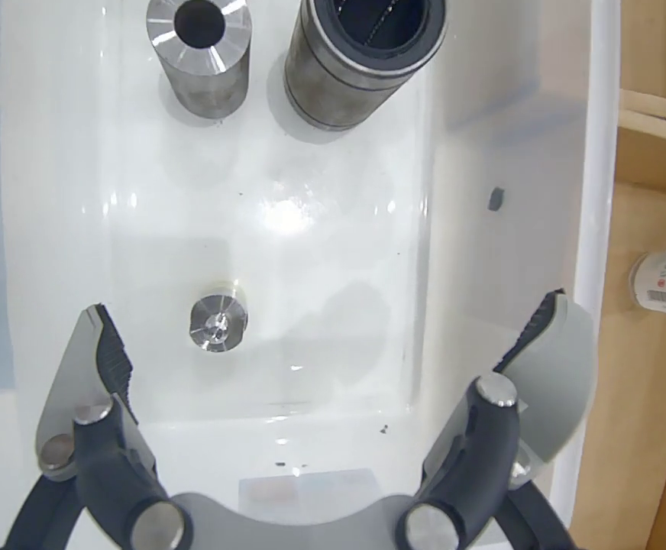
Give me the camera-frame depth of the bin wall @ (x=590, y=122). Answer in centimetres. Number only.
11.7
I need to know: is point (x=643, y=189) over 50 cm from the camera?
no
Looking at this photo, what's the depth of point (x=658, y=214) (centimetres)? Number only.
24.4
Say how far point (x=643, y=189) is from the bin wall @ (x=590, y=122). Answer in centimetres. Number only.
17.1
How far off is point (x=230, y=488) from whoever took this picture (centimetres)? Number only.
20.3
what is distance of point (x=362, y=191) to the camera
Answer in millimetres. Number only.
201
